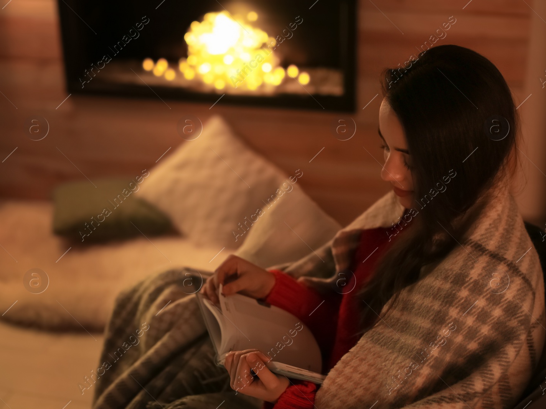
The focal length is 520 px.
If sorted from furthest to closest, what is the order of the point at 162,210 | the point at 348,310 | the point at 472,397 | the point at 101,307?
the point at 162,210 > the point at 101,307 > the point at 348,310 > the point at 472,397

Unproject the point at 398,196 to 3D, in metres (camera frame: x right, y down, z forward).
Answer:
(0.20, -0.01, 0.82)

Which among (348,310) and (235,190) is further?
(235,190)

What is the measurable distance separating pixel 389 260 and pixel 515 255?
188 mm

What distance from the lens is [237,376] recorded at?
0.74 meters

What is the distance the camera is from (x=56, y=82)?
6.31 feet

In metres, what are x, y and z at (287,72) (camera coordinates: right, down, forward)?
(0.05, -0.42, 1.66)

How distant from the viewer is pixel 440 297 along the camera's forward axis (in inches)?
27.7

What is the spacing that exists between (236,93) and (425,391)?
124cm

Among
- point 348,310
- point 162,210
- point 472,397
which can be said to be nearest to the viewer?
point 472,397

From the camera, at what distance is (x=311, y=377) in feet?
2.46

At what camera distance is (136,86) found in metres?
1.80

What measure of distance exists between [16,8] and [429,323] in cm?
184

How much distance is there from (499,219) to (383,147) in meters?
0.20

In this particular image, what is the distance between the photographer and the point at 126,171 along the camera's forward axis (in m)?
1.97

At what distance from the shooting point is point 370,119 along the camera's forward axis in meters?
1.60

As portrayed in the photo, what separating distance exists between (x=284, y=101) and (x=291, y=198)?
440mm

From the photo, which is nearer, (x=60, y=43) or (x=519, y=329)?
(x=519, y=329)

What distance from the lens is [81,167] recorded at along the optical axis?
6.62 feet

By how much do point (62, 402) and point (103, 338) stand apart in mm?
154

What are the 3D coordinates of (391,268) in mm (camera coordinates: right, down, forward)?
(184, 100, 808)

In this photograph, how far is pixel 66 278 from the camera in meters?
1.54

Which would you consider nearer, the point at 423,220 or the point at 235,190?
the point at 423,220
